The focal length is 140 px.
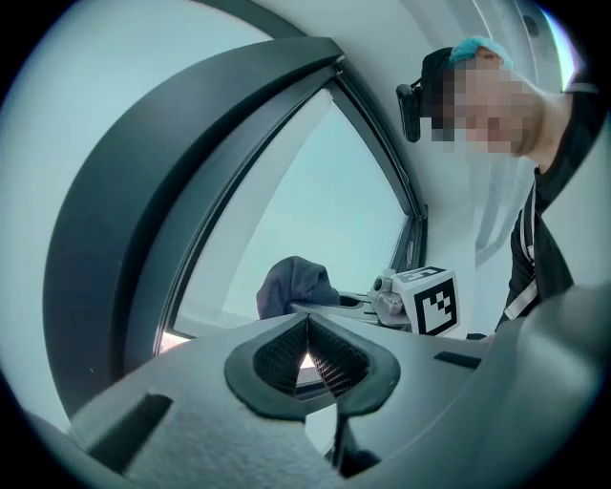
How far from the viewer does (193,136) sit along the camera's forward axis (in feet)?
0.27

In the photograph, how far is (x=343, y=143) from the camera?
413 millimetres

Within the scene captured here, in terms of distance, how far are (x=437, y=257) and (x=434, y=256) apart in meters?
0.02

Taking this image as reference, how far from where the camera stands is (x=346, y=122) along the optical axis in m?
0.40

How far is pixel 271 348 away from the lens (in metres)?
0.07

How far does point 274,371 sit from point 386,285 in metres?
0.15

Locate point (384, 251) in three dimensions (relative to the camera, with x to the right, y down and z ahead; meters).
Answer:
(0.376, 0.040, 0.638)

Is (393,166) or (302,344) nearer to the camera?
(302,344)

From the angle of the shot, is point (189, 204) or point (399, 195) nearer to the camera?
point (189, 204)

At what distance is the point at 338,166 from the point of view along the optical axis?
418mm

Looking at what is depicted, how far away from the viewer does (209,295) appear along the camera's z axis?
0.27m

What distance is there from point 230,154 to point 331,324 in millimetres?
178

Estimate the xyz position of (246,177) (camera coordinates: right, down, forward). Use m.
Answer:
(-0.126, -0.142, 0.281)

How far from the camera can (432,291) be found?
10.5 centimetres

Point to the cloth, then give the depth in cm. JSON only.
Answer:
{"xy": [294, 284], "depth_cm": 16.5}

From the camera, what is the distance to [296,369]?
8.6cm

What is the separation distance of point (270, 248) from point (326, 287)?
0.20m

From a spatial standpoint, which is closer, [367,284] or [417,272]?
[417,272]
